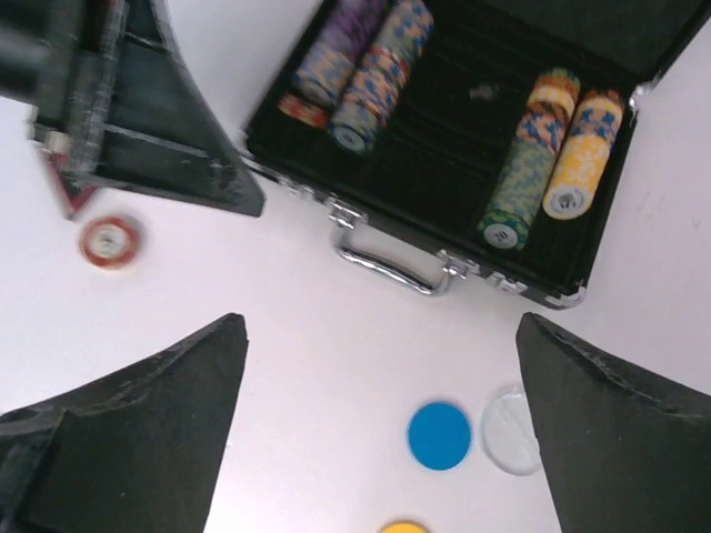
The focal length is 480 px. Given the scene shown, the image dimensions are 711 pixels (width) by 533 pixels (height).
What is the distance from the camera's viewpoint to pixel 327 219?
406 millimetres

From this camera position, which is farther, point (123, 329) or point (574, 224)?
point (574, 224)

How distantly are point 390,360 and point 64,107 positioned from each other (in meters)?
0.270

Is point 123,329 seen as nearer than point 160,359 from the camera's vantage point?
No

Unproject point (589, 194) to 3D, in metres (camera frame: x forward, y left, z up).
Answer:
(0.385, -0.195, 0.060)

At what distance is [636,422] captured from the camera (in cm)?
7.6

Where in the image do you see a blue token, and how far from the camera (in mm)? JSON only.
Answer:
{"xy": [439, 436], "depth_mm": 367}

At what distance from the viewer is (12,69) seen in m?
0.213

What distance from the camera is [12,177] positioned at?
15.59 inches

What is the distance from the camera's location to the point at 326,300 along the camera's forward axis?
0.390m

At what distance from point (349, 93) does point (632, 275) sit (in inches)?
11.59

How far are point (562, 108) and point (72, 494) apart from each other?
1.388 feet

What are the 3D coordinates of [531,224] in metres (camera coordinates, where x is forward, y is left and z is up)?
(0.377, -0.142, 0.034)

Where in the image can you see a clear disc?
(508, 434)

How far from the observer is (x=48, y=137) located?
210mm

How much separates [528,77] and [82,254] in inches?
15.90

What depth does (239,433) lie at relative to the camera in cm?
36.3

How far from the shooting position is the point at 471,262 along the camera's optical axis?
14.34 inches

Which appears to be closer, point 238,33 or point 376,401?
point 376,401

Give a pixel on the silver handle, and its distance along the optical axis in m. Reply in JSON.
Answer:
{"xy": [383, 261], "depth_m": 0.399}
